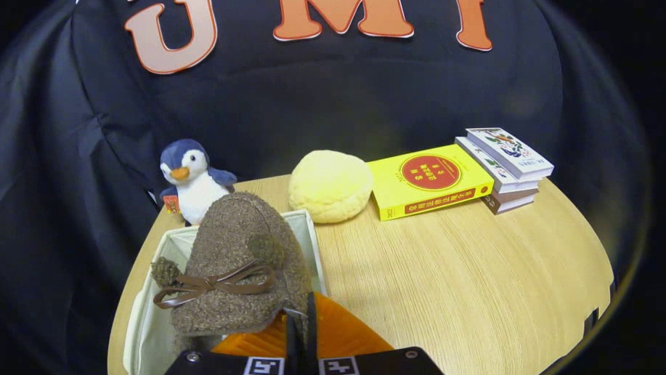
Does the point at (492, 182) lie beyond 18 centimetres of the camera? yes
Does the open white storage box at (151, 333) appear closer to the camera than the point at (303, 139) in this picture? yes
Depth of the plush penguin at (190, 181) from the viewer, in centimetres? 41.0
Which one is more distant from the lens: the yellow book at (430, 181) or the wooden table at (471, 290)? yellow book
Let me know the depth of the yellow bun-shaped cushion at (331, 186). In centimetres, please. 41.1
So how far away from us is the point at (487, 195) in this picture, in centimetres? 46.2
